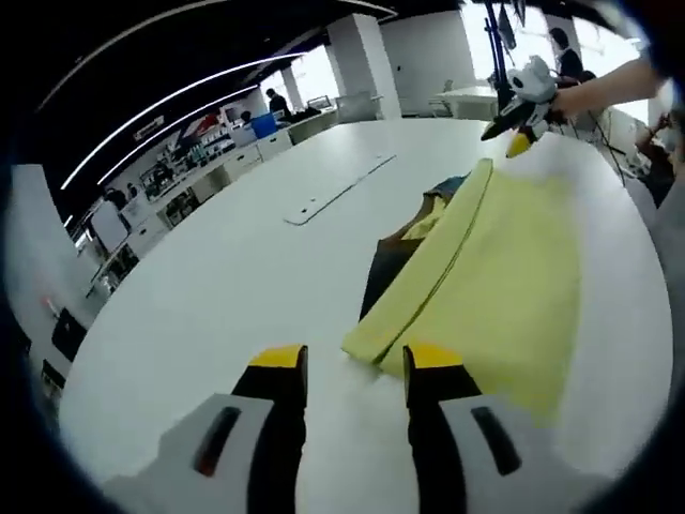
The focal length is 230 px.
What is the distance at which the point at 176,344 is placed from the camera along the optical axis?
0.219 metres

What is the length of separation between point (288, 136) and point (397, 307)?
2445 millimetres

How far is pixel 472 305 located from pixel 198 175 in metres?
2.552

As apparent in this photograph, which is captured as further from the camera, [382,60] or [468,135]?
[382,60]

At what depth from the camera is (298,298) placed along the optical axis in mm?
231

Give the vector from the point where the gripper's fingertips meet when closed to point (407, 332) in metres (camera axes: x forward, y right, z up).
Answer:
(0.040, 0.045, -0.013)

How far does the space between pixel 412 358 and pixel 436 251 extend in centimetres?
14.5

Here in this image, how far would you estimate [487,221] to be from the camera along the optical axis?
9.11 inches

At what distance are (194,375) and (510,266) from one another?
35.3 centimetres

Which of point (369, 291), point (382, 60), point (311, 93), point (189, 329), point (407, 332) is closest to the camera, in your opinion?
point (407, 332)

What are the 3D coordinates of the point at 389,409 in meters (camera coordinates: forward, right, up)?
(0.126, 0.025, -0.109)

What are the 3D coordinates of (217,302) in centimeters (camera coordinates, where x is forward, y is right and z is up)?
(26.1, -18.3, -6.9)

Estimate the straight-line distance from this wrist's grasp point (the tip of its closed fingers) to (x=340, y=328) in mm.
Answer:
68

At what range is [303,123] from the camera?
2.329m

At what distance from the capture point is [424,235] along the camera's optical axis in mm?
247

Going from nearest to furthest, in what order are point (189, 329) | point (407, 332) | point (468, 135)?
1. point (407, 332)
2. point (189, 329)
3. point (468, 135)

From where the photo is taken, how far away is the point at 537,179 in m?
0.275

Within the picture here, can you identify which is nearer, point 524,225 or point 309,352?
point 309,352

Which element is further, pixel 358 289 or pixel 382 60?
pixel 382 60

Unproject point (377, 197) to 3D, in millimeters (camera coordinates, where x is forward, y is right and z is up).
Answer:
(345, 38, 84)

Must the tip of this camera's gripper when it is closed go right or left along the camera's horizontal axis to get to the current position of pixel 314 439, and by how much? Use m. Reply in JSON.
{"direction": "left", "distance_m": 0.026}

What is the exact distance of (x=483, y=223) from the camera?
23.1cm

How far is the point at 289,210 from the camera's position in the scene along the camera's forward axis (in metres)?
0.397

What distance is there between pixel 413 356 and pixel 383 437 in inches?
3.01

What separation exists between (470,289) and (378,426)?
13.3 centimetres

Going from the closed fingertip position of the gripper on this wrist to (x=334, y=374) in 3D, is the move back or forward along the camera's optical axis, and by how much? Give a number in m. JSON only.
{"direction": "forward", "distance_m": 0.034}

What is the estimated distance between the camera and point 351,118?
8.117 ft
